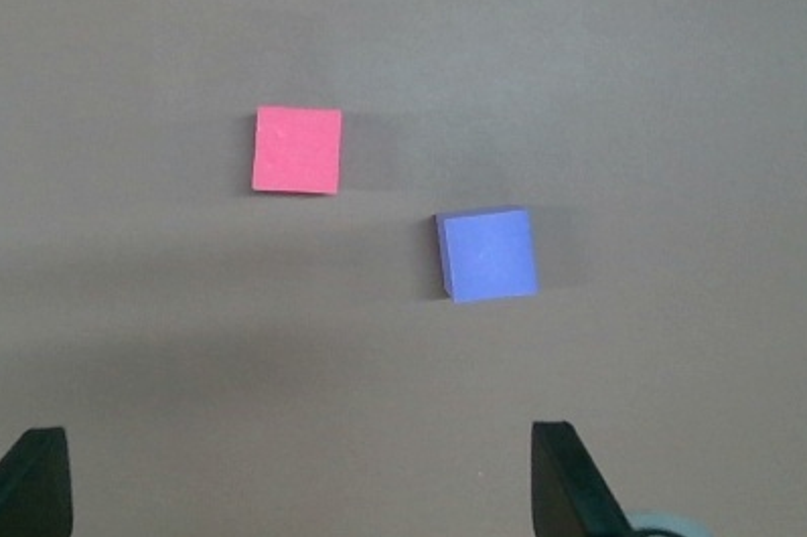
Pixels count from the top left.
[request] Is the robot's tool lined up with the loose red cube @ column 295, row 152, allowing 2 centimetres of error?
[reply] no
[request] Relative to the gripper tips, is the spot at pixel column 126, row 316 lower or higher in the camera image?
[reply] higher
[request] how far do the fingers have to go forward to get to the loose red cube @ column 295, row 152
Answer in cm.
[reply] 39.1 centimetres
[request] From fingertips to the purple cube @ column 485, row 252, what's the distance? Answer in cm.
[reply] 40.0 centimetres
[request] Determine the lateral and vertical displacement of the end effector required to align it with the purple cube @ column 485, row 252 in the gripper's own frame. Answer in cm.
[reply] right by 10.7 centimetres, down by 5.4 centimetres
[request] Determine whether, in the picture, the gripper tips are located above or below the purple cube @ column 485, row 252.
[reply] below
